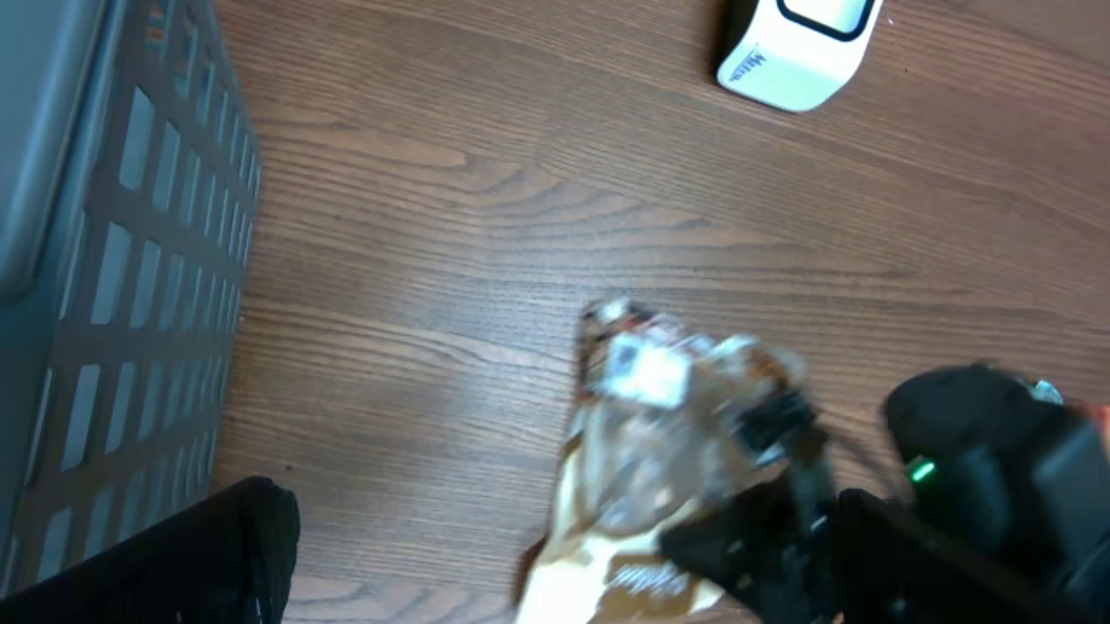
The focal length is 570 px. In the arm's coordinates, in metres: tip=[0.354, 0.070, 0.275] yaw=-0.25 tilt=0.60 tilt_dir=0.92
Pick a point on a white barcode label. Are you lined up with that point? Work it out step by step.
White barcode label: pixel (649, 366)
Going straight down, the gripper lands at: (443, 403)
Error right in the picture ≈ 0.143 m
Error up in the picture ≈ 0.026 m
Picture right, in the arm's axes = (cos(yaw), sin(yaw)) = (cos(-0.25), sin(-0.25)) = (0.969, -0.247)
Picture up, in the arm's axes = (-sin(yaw), cos(yaw)) = (0.247, 0.969)
Move = error right × picture right + error up × picture up = 0.143 × (0.969, -0.247) + 0.026 × (0.247, 0.969) = (0.145, -0.010) m
Target = tip + move = (0.354, 0.070) + (0.145, -0.010) = (0.499, 0.060) m
Length of the move = √(0.145² + (-0.010)²) = 0.145 m
Lined up (within 0.02 m)? 0.145 ≥ 0.02, so no
